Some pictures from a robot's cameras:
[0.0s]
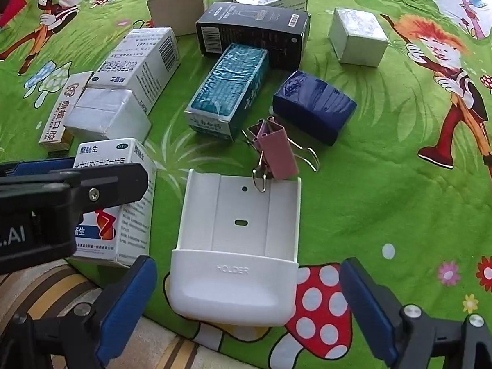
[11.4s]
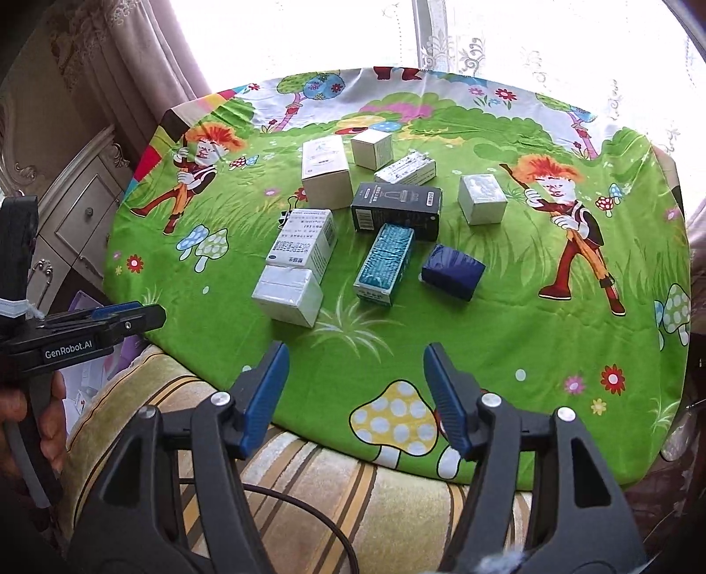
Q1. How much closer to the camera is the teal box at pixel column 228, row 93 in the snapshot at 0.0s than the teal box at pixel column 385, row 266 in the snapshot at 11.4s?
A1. 7.3 centimetres.

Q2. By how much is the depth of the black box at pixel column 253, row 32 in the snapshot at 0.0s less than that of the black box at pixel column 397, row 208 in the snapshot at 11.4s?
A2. 8.0 centimetres.

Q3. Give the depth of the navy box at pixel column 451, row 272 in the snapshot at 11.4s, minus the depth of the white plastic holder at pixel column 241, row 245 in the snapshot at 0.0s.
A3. 7.0 centimetres.

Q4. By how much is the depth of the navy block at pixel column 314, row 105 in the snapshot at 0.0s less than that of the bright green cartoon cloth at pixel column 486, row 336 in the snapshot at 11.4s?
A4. 5.4 centimetres.

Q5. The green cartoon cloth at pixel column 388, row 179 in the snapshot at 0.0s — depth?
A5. 15.2 centimetres.

